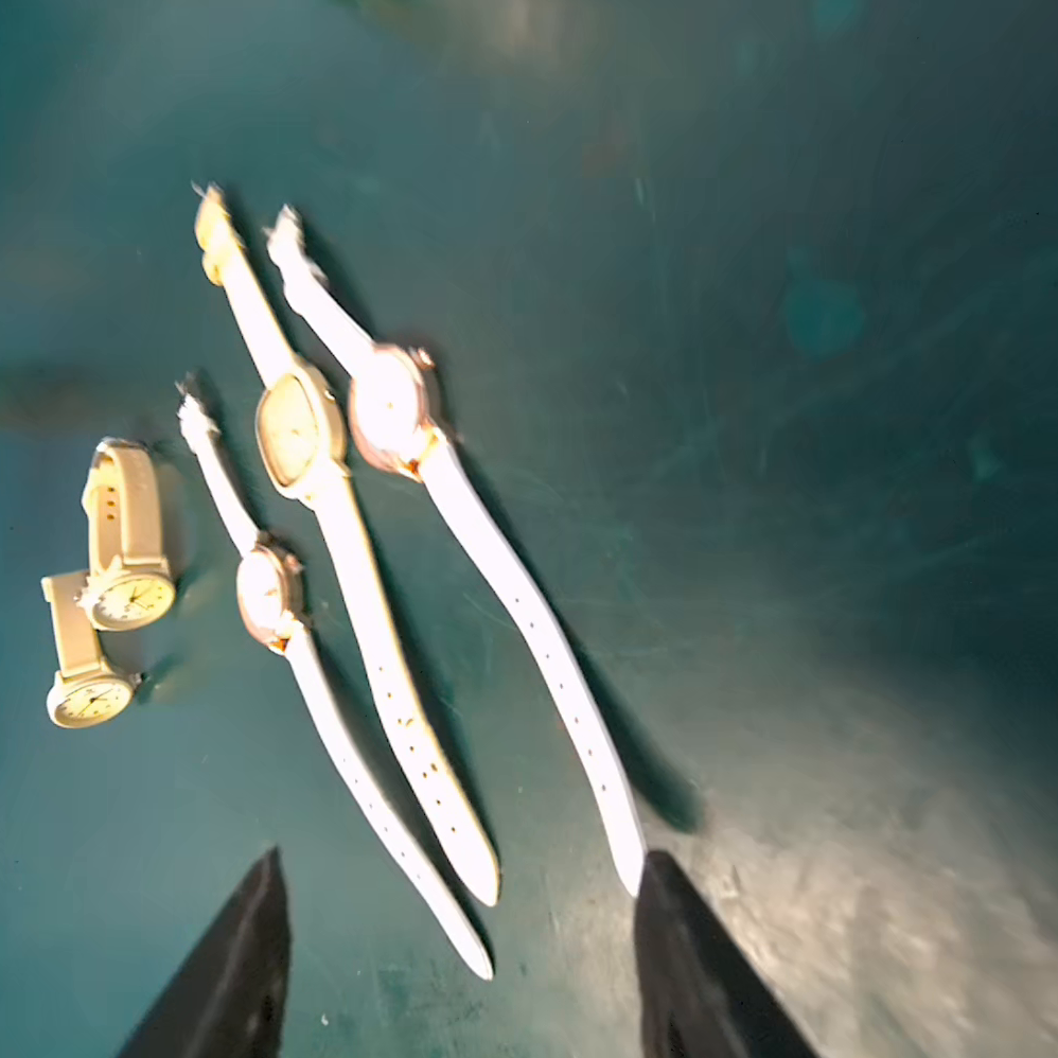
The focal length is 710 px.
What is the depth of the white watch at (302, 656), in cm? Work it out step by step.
Real size ≈ 17.6 cm
Edge pixels: (180, 407), (415, 888)
Apparent size = √((415 - 180)² + (888 - 407)²) = 535 px
Depth = focal length × real size / apparent size = 710 × 17.6 / 535 = 23.4 cm
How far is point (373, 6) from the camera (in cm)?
20.4
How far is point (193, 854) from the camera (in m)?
0.29
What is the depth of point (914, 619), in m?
0.12
